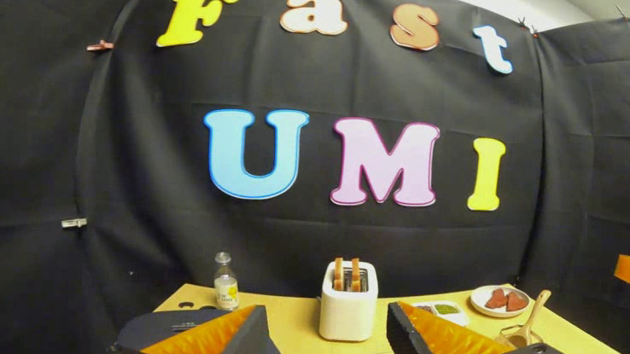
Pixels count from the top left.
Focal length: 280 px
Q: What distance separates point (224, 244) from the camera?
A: about 83.1 centimetres
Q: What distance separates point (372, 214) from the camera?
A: about 84.0 centimetres
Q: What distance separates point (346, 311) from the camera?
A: about 51.1 centimetres
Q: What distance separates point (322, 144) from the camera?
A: about 85.8 centimetres
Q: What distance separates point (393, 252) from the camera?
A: about 82.6 centimetres
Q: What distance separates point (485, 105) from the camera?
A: about 85.2 centimetres
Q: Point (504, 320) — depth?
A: about 51.1 centimetres
